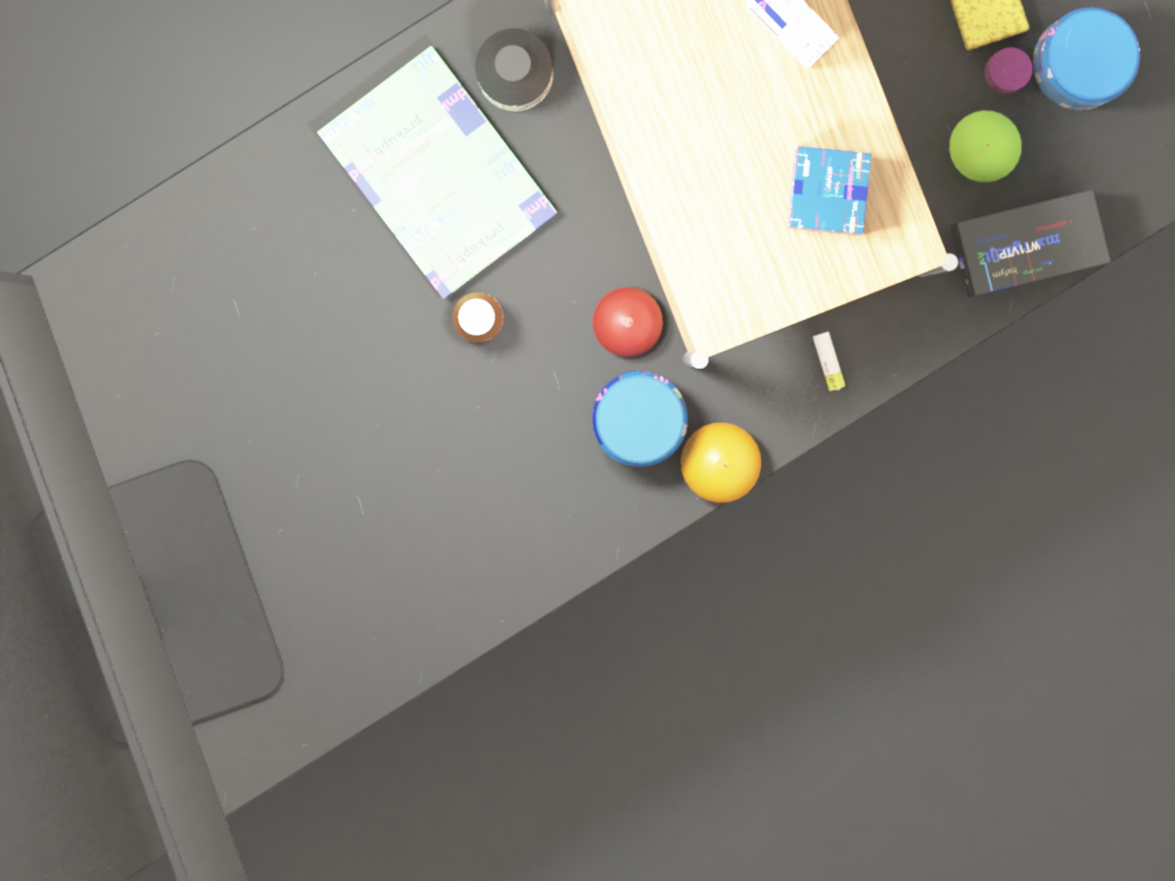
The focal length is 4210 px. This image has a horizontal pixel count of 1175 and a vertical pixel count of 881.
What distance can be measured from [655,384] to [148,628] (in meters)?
0.476

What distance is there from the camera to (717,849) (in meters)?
4.374

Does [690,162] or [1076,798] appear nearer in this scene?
[690,162]

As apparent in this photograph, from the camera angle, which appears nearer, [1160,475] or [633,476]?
[633,476]

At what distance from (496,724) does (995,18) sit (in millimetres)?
1074

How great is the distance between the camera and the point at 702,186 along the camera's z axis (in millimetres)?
3403

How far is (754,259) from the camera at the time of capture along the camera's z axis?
3.404 m

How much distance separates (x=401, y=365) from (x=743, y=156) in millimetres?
439

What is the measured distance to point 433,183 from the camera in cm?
365.2

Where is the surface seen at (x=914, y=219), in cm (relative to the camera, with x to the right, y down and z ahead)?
(26.4, -17.8, 340.4)

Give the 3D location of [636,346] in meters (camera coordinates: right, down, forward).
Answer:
(0.043, -0.082, 3.641)

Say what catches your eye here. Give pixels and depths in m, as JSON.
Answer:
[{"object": "jar", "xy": [1086, 59], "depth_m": 3.576}, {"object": "box", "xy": [828, 190], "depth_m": 3.346}]

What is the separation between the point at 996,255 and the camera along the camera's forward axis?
3.615 meters

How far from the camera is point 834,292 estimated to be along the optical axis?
11.171 feet

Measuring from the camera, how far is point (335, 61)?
14.291 ft

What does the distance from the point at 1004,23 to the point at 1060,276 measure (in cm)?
22.7

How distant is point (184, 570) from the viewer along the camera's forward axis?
12.083 ft

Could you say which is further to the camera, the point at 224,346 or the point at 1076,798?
the point at 1076,798
